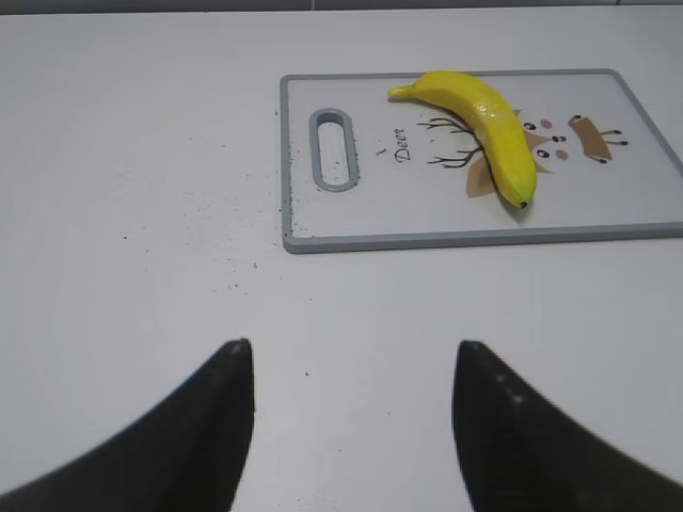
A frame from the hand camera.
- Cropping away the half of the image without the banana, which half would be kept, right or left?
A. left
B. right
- B
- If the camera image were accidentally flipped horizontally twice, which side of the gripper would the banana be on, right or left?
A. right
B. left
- A
